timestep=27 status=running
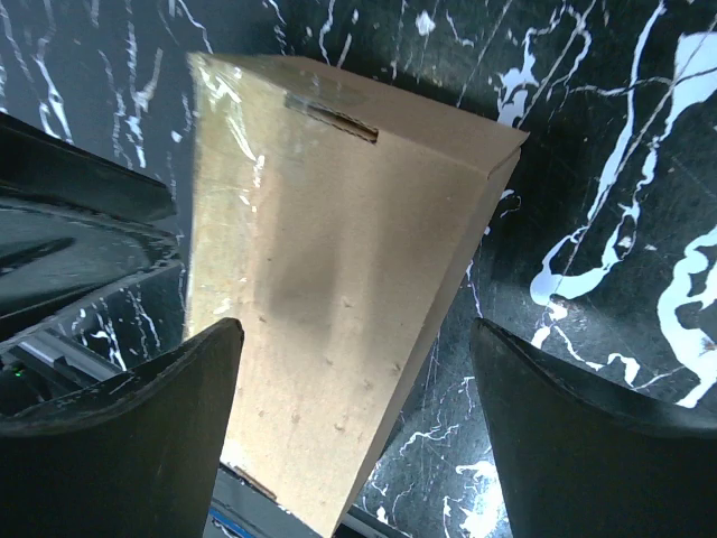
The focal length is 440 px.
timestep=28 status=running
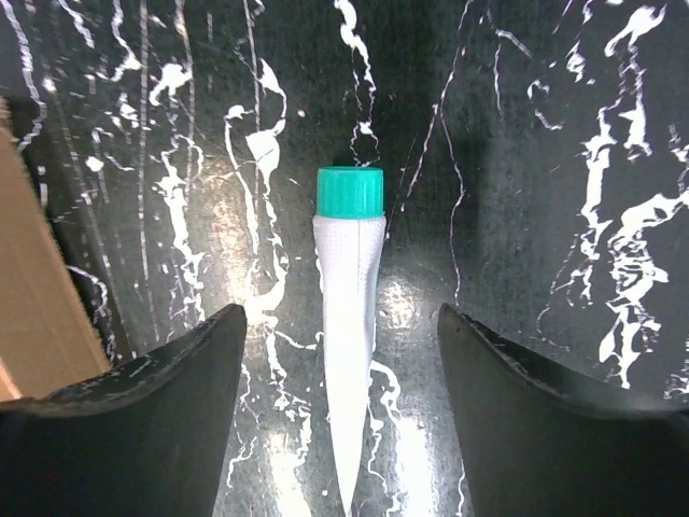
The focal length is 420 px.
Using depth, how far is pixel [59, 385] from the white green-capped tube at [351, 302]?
~5.5 inches
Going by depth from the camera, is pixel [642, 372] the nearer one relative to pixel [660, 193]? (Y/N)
N
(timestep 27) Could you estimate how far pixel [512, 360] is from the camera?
~4.3 inches
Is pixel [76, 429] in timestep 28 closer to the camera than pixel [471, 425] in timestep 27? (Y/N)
Y
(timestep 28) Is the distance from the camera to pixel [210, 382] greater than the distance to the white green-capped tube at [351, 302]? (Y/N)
N
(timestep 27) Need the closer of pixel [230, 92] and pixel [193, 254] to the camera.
pixel [230, 92]
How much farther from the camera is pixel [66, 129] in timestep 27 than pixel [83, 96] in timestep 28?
3.0 inches
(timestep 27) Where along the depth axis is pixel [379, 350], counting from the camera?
~5.5 inches
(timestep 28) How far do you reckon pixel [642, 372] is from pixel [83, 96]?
~11.7 inches
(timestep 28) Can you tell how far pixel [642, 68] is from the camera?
~6.6 inches
